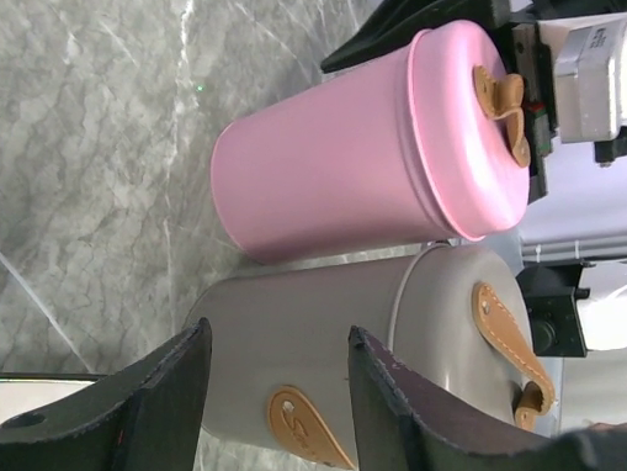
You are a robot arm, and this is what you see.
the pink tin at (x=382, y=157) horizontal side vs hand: Right.
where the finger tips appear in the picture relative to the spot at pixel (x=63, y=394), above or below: Above.
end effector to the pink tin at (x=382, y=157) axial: 10.7cm.
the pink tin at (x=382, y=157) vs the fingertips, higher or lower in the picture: Higher.
